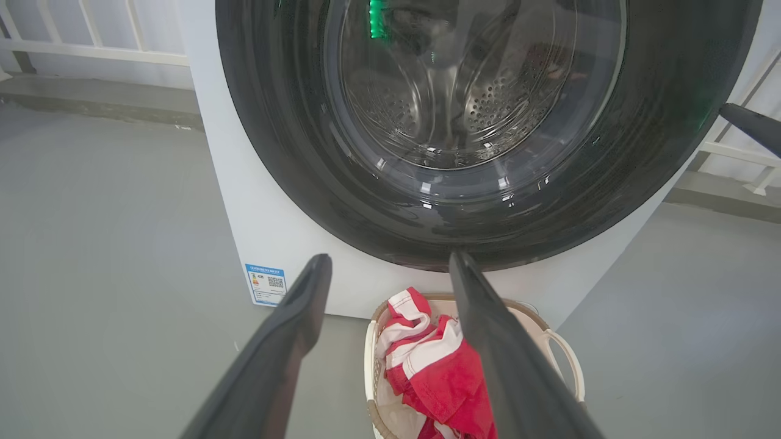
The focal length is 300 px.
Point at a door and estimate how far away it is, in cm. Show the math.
Pixel: (274, 121)
Edge pixels: (248, 135), (705, 135)
Size in pixels = 705 − 248 = 457 px
True size ≈ 46.7 cm
Depth = focal length × true size ÷ size in pixels = 300 × 46.7 ÷ 457 = 30.7 cm
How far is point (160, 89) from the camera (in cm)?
117.1
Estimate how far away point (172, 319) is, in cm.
55.5
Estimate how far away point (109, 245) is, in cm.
67.6
